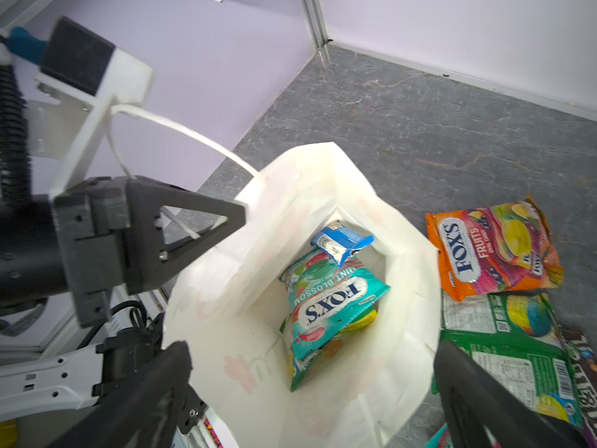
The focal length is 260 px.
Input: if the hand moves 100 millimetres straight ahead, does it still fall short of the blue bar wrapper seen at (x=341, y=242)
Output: yep
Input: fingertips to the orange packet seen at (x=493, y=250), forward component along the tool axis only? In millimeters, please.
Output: 234 millimetres
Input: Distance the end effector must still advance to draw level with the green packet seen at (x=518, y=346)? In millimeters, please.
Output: 143 millimetres
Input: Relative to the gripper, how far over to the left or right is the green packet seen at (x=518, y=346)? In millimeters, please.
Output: right: 250 millimetres
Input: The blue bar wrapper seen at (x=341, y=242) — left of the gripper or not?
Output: nope
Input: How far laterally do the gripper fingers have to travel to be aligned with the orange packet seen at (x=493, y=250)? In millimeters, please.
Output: right: 256 millimetres
